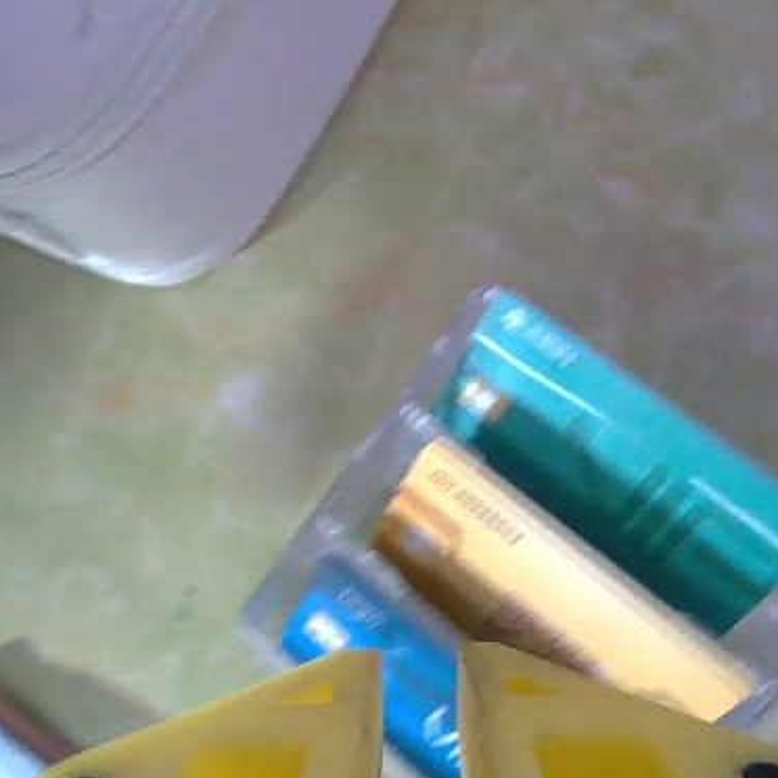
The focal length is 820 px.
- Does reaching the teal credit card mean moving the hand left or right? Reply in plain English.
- I'd say right.
